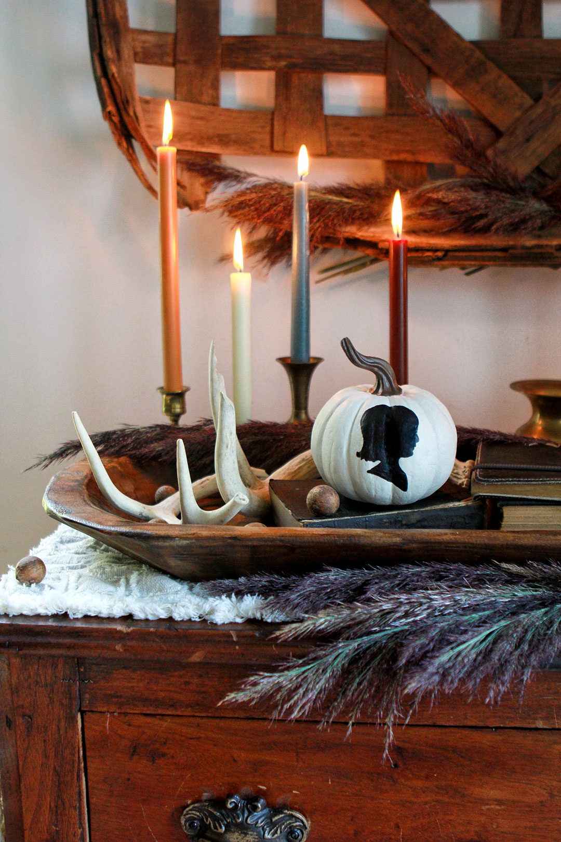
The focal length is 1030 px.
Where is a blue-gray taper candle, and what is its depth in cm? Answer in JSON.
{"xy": [300, 277], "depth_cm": 103.7}
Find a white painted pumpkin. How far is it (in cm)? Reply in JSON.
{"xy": [384, 438], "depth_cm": 83.2}
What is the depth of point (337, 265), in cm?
126.5
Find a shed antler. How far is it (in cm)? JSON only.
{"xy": [225, 478], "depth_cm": 85.9}
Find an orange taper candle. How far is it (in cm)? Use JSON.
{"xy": [168, 257], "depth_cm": 109.1}
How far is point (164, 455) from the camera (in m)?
1.017
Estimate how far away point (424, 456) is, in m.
0.828
